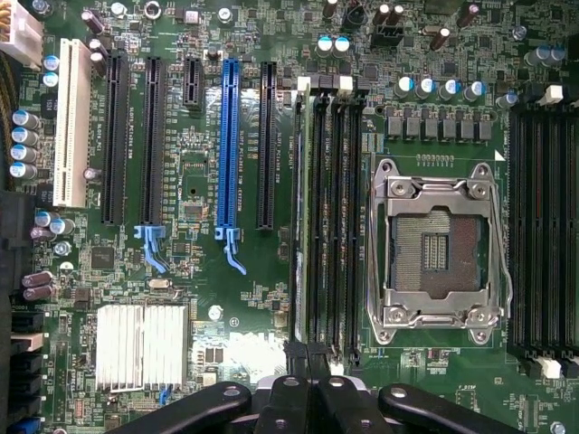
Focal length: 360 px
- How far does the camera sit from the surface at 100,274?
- ~19.1 centimetres
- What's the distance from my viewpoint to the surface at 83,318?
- ~19.0 centimetres
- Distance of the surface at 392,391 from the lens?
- ~9.4 centimetres
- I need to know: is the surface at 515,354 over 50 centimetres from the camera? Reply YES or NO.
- NO
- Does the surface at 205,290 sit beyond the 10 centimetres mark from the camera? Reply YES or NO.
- YES
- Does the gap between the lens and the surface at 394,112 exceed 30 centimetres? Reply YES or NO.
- NO
